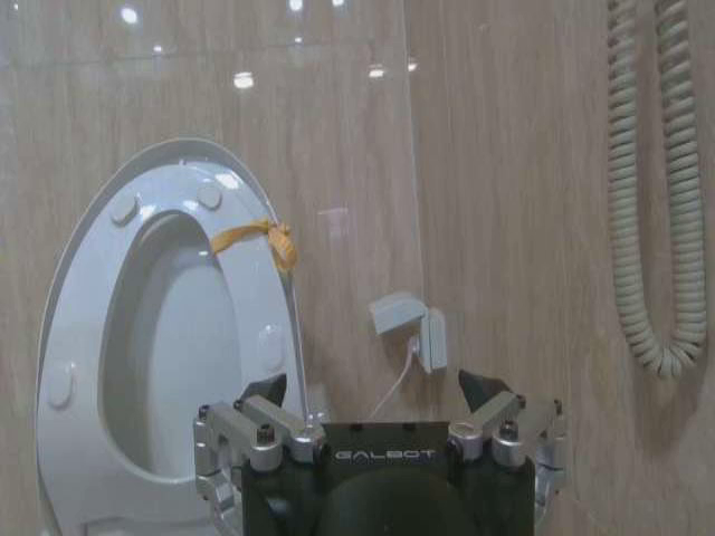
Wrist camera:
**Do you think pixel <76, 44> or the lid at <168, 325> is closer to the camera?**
lid at <168, 325>

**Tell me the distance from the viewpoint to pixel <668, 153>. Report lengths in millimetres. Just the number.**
274

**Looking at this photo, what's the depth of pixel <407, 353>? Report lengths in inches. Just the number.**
33.6

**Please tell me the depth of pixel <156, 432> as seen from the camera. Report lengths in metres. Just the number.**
0.570

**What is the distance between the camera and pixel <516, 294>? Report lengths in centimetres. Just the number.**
51.2

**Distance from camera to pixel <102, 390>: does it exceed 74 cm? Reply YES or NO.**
NO.

